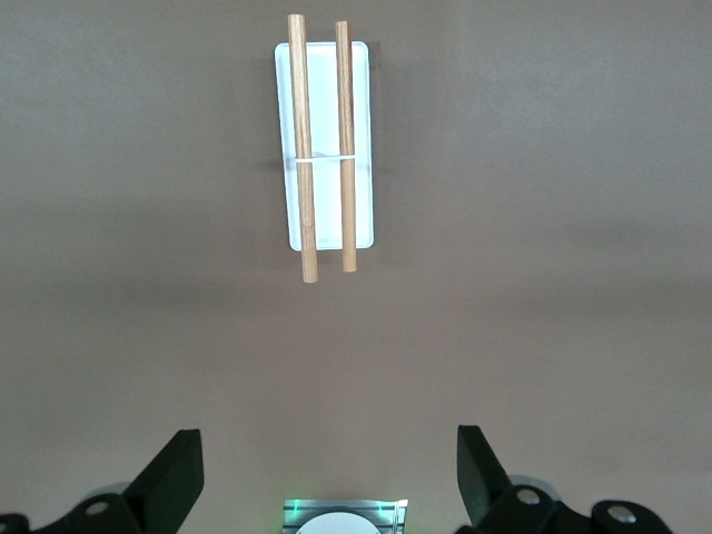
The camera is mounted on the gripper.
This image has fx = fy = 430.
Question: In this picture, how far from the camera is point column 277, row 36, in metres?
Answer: 0.482 m

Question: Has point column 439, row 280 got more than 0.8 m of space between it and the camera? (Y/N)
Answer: N

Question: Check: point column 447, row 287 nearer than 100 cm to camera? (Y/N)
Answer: Y

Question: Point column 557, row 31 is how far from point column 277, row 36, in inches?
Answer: 12.7 in

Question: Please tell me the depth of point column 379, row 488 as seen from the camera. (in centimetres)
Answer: 67.6 cm

